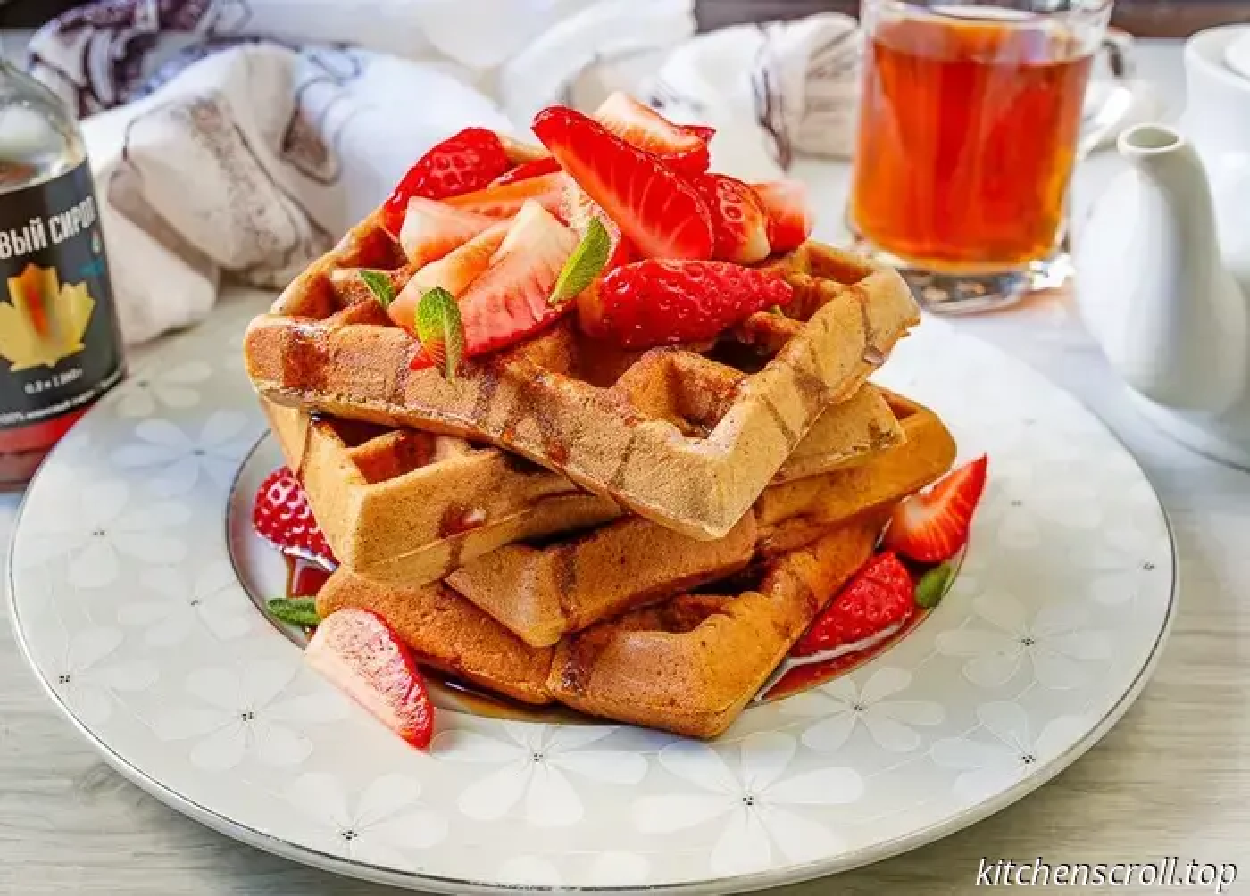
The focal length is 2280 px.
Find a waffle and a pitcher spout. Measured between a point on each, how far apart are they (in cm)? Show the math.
Waffle: at (599, 389), depth: about 48.8 cm
Pitcher spout: at (1165, 279), depth: about 58.2 cm
Offset across the image: about 14.6 cm
Depth offset = 58.2 - 48.8 = 9.4 cm
Straight-line distance = sqrt(offset across the image^2 + depth offset^2) = sqrt(14.6^2 + 9.4^2) = 17.4 cm
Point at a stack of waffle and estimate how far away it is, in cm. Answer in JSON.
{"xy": [600, 484], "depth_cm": 48.3}
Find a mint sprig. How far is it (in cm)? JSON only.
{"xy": [441, 331], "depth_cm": 48.7}
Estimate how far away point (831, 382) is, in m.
0.510
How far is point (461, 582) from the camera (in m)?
0.520
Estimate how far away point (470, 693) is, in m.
0.519
